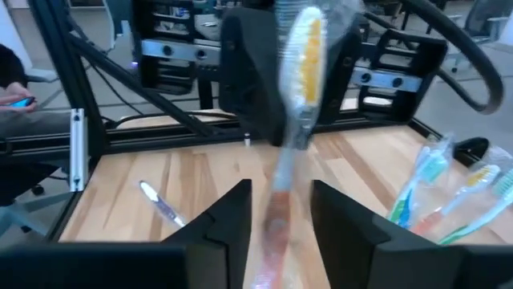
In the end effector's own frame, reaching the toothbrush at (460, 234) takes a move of 18.3 centimetres to the right, 10.9 centimetres down and 10.4 centimetres forward.
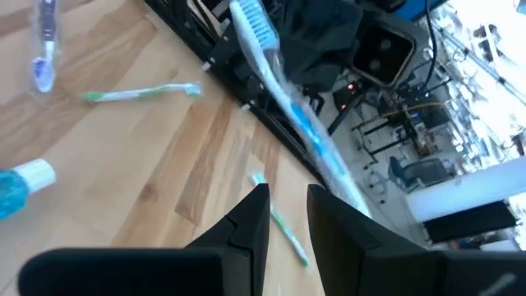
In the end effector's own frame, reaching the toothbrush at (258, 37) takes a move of 1.3 centimetres to the left, 6.2 centimetres up and 6.5 centimetres forward.
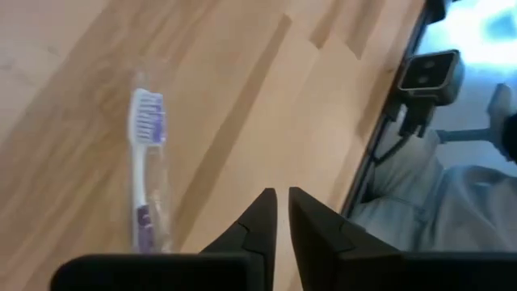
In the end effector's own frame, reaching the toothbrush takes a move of 7.2 centimetres to the left, 2.0 centimetres up and 4.2 centimetres forward.
